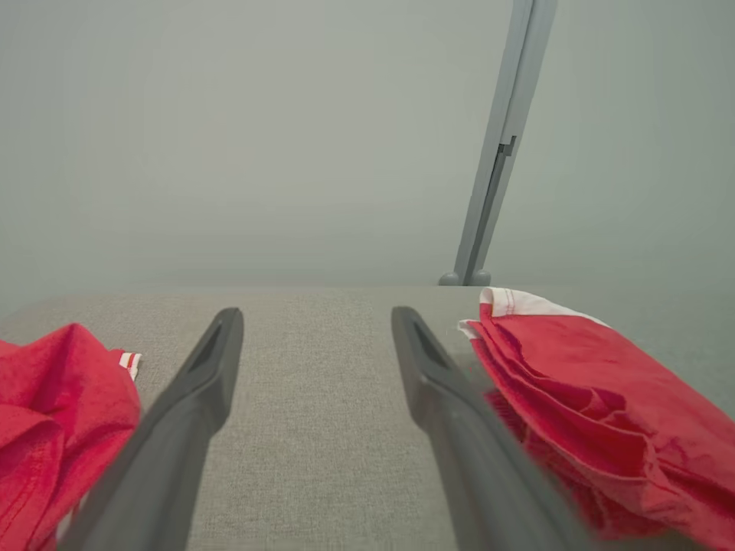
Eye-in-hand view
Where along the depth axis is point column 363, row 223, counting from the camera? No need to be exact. ~0.71 metres
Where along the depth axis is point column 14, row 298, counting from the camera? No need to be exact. ~0.64 metres
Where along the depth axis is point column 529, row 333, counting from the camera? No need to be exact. ~0.27 metres
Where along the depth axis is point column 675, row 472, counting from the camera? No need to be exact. ~0.19 metres
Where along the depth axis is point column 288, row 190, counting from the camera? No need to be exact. ~0.66 metres
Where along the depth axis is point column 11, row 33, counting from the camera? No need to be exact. ~0.47 metres
